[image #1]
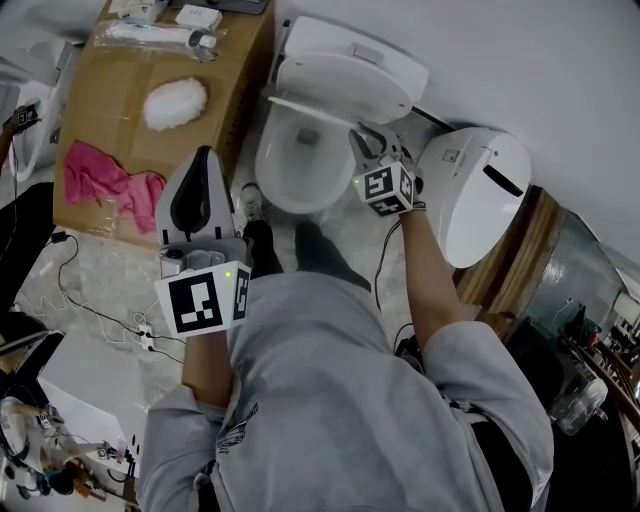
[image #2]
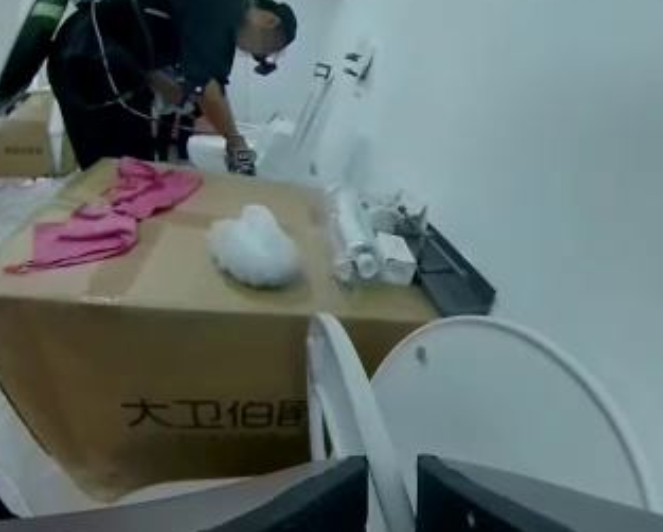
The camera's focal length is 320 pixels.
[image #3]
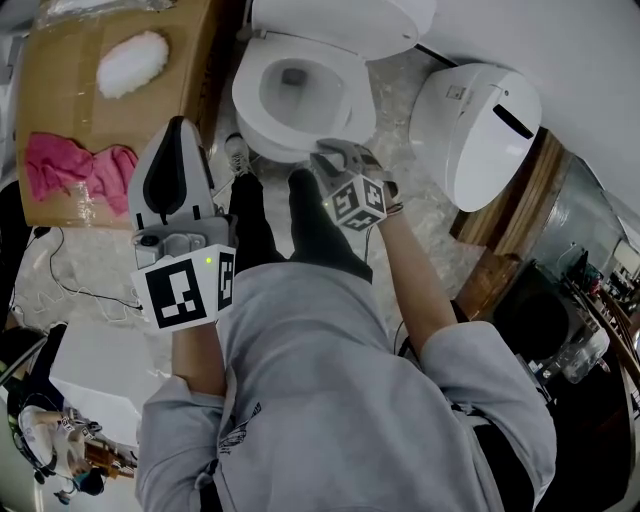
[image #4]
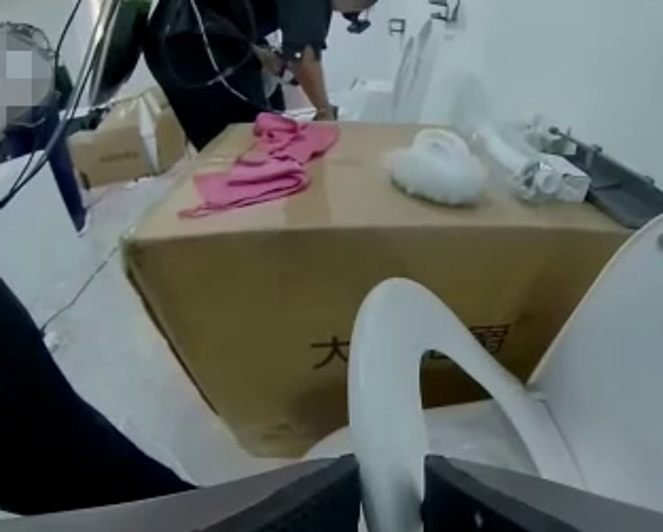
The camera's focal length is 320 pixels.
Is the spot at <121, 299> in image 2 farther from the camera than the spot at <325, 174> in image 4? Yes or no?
No.
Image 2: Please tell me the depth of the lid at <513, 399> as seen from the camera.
18.7 cm.
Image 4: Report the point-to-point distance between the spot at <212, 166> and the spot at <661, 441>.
73.8 cm.
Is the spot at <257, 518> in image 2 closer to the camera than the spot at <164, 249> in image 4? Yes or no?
Yes.
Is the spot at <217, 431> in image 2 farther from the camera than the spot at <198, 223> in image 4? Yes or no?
Yes.
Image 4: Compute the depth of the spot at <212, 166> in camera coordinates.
56.2 cm.
